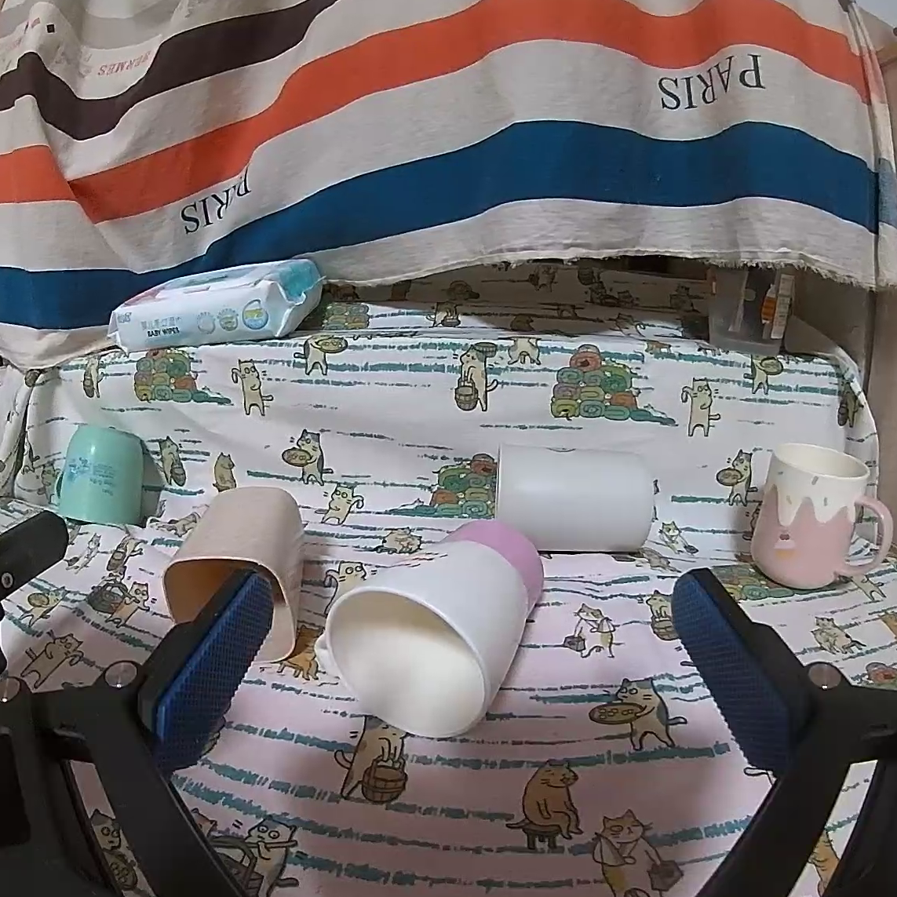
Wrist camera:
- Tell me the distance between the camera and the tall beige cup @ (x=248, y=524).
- approx. 9.8 inches
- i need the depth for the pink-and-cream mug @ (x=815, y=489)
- approx. 10.5 inches
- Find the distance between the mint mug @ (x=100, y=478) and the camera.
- approx. 13.5 inches
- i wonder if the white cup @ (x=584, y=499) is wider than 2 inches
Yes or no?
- yes
